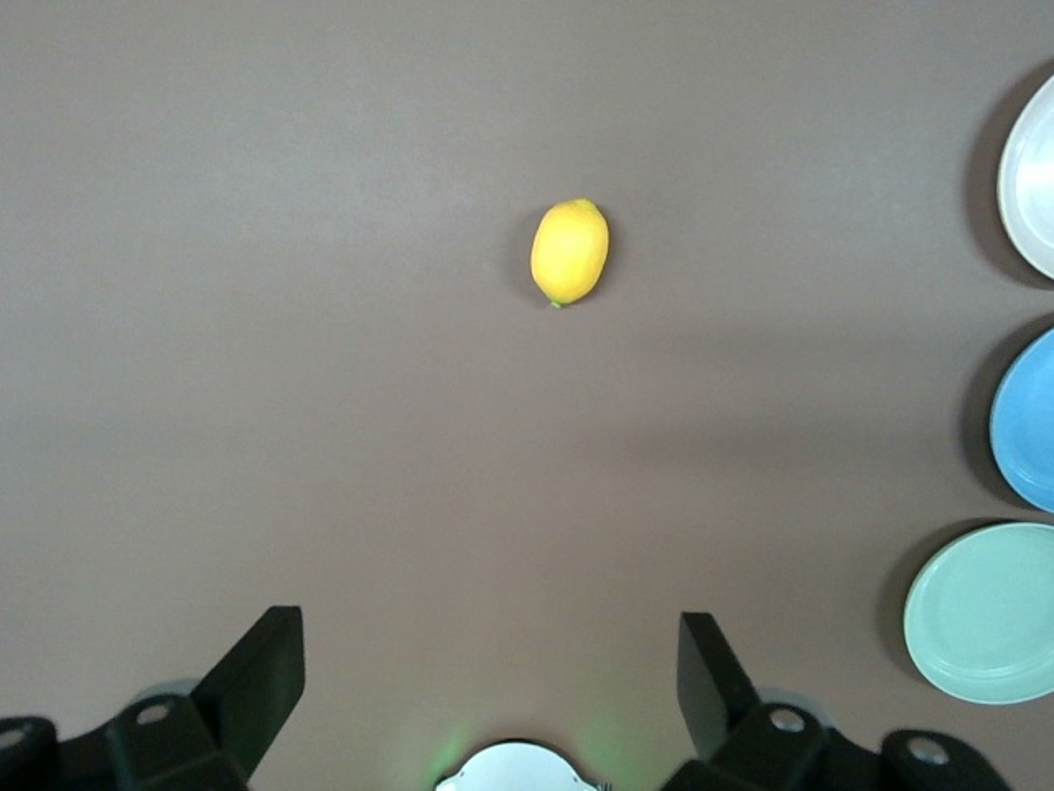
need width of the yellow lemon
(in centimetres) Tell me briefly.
The yellow lemon: about 6.0 centimeters.
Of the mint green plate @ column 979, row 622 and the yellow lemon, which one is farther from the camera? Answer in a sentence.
The mint green plate is further.
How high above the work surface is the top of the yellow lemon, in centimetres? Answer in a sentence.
Its top is 6.0 centimeters up.
